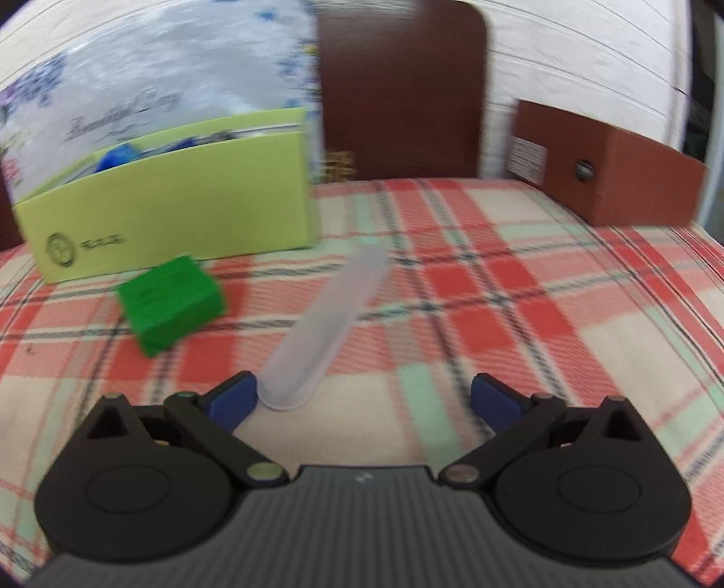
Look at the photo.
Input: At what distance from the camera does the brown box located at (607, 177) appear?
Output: ~9.7 inches
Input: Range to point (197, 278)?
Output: ~7.3 inches
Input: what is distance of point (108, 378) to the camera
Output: ~5.9 inches
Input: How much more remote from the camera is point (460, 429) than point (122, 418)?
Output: ~2.5 inches
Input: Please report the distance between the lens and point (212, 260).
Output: ~9.2 inches
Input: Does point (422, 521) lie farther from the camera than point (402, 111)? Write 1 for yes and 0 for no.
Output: 0
